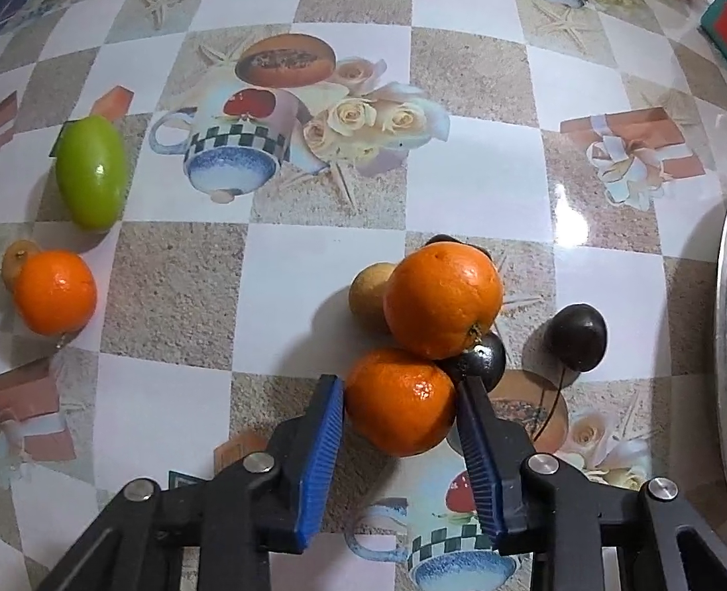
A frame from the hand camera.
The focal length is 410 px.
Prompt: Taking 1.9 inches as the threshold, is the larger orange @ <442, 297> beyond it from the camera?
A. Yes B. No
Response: A

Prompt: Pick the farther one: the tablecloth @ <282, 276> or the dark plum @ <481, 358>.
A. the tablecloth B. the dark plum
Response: A

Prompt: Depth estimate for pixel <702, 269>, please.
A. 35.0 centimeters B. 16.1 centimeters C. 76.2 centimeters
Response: B

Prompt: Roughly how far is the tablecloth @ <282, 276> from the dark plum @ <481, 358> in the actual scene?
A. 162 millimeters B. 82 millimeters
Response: B

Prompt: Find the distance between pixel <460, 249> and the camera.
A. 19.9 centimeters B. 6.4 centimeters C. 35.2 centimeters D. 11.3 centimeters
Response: D

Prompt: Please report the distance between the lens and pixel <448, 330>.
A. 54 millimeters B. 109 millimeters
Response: B

